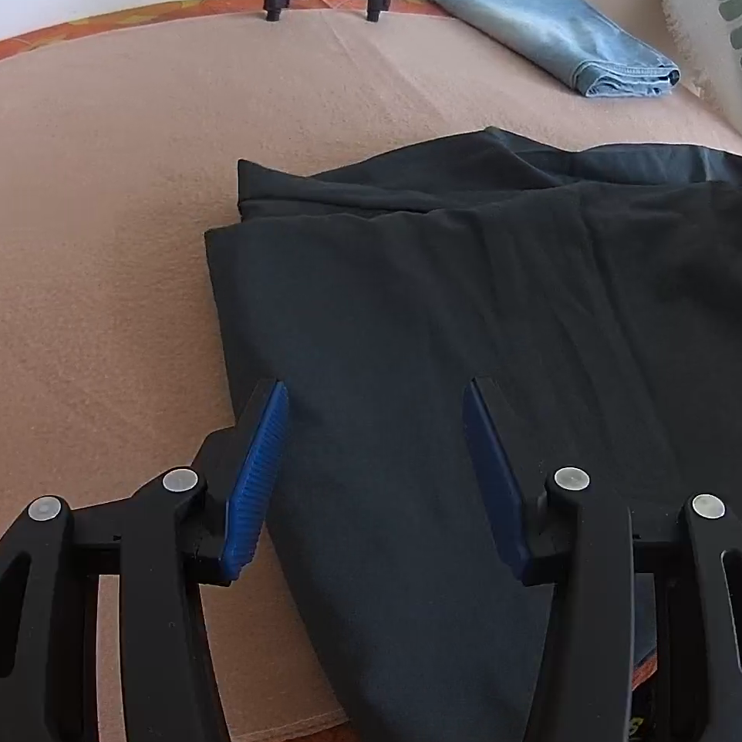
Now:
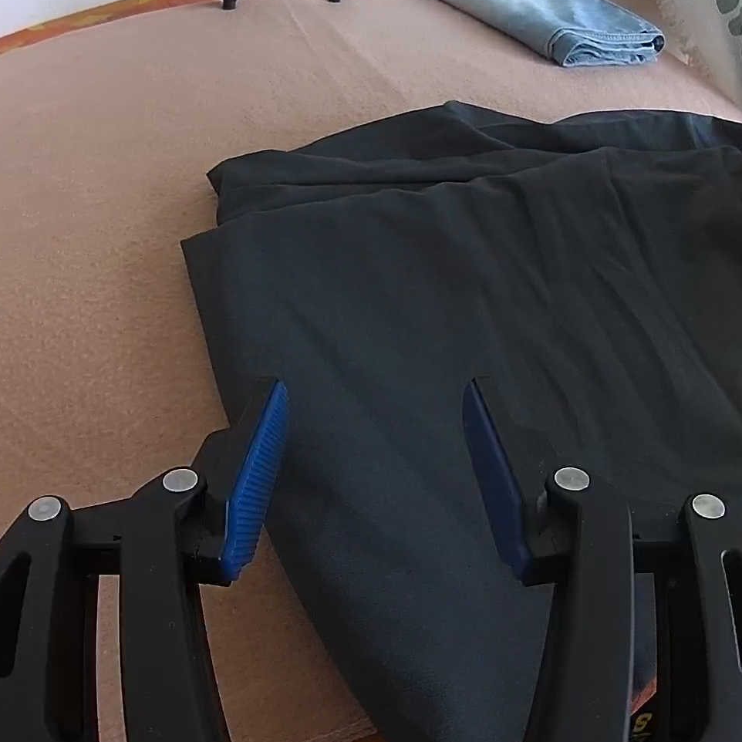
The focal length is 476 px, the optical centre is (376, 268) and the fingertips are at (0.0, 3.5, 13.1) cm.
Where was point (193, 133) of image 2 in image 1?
[250, 140]
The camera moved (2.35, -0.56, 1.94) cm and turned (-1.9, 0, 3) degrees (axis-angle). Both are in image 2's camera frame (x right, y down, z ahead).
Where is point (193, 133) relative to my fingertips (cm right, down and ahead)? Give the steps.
In image 1: (250, 140)
Lens distortion: too large to triangulate
Estimated depth ≈ 24.2 cm
Right of the camera ≈ -10.1 cm
Down from the camera ≈ -7.4 cm
Offset = (right, down, depth) - fingertips = (-10.1, -7.4, 24.2) - (0.0, 3.5, 13.1) = (-10.1, -10.9, 11.1) cm
Would the fingertips close on that exact spot? no
